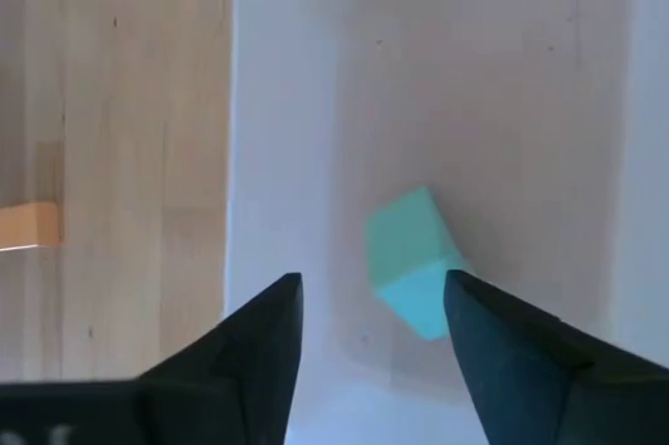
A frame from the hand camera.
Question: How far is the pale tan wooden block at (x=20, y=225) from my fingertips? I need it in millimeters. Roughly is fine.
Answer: 295 mm.

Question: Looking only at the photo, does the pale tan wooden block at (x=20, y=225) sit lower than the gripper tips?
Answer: No.

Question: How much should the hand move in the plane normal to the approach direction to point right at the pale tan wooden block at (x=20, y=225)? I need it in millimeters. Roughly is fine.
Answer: Left: 236 mm and down: 44 mm.

